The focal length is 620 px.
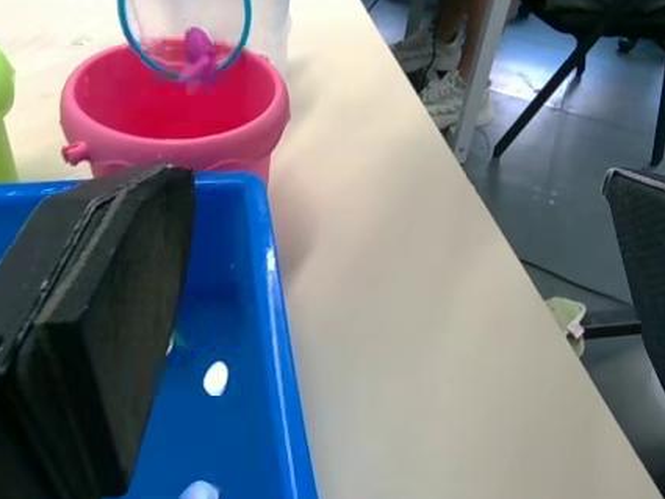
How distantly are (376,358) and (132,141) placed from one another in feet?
0.49

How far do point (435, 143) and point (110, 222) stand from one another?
1.298ft

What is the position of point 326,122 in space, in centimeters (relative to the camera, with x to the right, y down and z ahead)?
(-0.5, -9.4, 45.5)

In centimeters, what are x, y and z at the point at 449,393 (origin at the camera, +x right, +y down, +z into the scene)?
(5.5, 6.7, 28.9)

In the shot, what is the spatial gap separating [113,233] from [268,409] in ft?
0.44

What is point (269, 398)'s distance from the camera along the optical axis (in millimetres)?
195

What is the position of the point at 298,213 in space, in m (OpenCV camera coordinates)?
(-0.021, -0.022, 0.377)

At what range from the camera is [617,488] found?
0.840 feet

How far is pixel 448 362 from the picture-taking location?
30.3cm

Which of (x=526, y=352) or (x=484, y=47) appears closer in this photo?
(x=526, y=352)

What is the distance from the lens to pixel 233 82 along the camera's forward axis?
32.0 centimetres

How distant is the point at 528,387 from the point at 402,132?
0.738 ft

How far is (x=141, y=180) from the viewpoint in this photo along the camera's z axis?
3.19 inches

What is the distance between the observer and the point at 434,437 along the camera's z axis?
0.27 m

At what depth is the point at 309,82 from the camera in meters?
0.50

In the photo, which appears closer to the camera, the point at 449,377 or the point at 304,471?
the point at 304,471

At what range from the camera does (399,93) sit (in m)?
0.50

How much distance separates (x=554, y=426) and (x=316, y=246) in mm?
158

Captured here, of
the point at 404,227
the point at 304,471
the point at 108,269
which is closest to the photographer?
the point at 108,269

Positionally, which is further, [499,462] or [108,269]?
[499,462]

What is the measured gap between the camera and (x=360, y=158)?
42.7cm

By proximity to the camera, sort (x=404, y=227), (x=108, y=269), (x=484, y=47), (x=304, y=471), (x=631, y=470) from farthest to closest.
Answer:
(x=484, y=47) > (x=404, y=227) > (x=631, y=470) > (x=304, y=471) > (x=108, y=269)

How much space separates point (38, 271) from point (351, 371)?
239 mm
